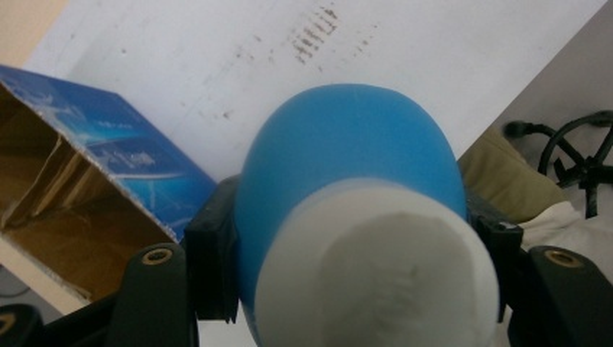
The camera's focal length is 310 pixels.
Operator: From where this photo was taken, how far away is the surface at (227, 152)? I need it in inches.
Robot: 16.1in
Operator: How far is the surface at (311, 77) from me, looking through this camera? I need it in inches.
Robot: 15.5in
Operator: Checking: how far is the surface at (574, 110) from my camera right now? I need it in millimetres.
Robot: 975mm
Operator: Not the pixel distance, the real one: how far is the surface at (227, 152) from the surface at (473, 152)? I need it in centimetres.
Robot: 39.8cm
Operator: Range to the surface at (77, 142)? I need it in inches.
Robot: 9.6in
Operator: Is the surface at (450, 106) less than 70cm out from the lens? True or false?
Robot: true
